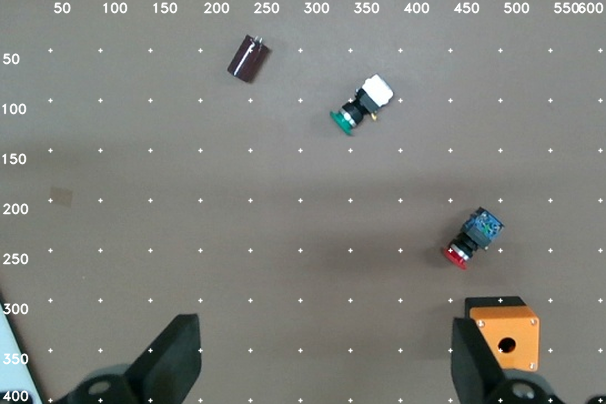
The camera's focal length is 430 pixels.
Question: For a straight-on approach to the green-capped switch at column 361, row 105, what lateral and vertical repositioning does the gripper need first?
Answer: Before approaching the green-capped switch at column 361, row 105, the arm must first move 1.8 centimetres to the right and 9.6 centimetres up.

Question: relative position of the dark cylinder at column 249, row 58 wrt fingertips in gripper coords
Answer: To land the fingertips on the dark cylinder at column 249, row 58, translate the gripper 11.8 centimetres to the left, 15.3 centimetres up and 37.8 centimetres forward.

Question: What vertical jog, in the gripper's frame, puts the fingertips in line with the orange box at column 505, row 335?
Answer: The gripper's vertical error to the orange box at column 505, row 335, expressed in its own frame, is 18.4 centimetres down.

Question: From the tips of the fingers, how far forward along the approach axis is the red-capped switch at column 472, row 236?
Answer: Depth-wise, along the approach, the red-capped switch at column 472, row 236 lies in front of the fingers by 37.2 centimetres.

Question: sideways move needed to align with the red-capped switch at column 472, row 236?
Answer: The TCP must translate sideways to align with the red-capped switch at column 472, row 236, by 15.9 centimetres to the right.

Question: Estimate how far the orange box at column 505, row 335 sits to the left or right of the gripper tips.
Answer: Lining my fingers up with the orange box at column 505, row 335 takes a sideways move of 19.5 centimetres to the right.

